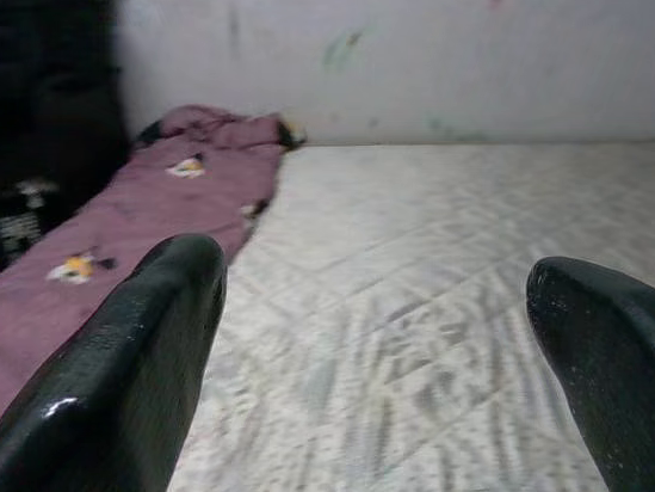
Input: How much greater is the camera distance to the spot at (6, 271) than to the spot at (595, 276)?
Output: 82.3 centimeters
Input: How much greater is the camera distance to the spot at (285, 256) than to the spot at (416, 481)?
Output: 41.7 centimeters
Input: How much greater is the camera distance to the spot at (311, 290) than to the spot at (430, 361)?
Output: 16.6 centimeters
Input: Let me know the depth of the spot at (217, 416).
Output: 59.4 centimeters
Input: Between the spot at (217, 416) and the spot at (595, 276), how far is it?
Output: 57.9 centimeters
